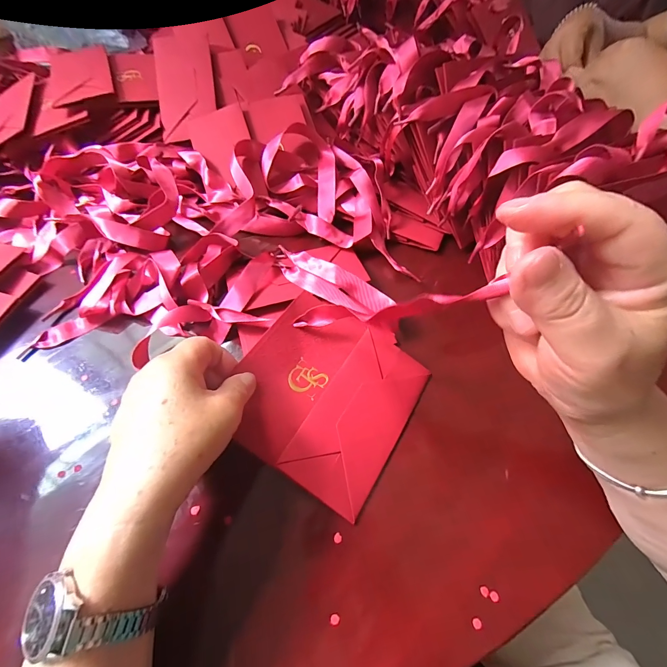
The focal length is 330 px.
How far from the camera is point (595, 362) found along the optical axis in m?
0.13

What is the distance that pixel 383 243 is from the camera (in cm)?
37.3

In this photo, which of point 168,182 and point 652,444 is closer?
point 652,444

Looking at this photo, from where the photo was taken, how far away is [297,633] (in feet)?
0.68

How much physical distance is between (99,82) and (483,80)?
1.479 feet

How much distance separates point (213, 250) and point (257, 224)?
0.07 metres

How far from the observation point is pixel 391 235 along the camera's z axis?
14.76 inches

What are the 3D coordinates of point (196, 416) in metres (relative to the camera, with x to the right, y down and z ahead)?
(-0.077, 0.046, 0.185)

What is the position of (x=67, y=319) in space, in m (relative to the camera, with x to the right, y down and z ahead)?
(-0.261, -0.014, 0.325)

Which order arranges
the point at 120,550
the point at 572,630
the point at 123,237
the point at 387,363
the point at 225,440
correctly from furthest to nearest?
the point at 572,630
the point at 123,237
the point at 387,363
the point at 225,440
the point at 120,550

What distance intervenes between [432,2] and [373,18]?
4.78 inches

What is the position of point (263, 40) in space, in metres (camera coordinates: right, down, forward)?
(-0.101, -0.422, 0.479)

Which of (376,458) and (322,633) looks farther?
(376,458)

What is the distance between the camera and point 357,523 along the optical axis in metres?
0.24

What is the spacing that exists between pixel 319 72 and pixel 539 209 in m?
0.44

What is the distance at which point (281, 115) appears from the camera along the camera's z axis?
416 millimetres

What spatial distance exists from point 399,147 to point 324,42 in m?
0.18

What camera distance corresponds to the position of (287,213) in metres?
0.37

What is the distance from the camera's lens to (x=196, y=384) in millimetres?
202

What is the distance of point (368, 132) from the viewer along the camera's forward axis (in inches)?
16.35

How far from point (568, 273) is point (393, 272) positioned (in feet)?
0.81

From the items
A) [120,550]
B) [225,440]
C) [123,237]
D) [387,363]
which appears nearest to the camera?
[120,550]

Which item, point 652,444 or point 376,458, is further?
point 376,458
